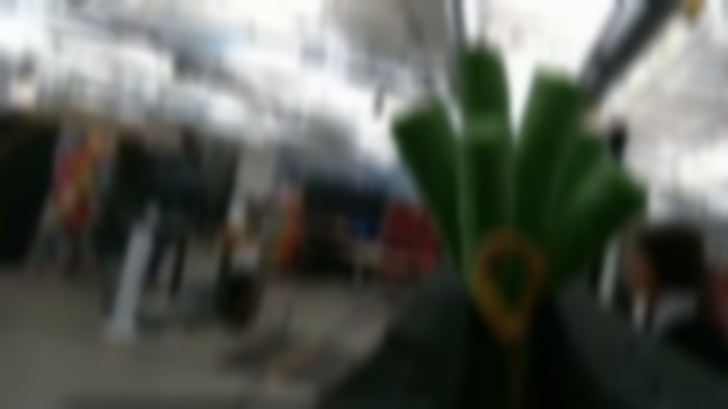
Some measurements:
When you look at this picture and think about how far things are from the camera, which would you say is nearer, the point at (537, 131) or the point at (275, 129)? point at (537, 131)
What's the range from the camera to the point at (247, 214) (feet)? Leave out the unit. 20.5
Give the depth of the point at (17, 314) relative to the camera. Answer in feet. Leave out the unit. 18.1
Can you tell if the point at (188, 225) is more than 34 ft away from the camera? No.
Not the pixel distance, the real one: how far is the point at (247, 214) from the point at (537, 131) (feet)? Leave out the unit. 20.6
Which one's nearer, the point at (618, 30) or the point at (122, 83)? point at (618, 30)
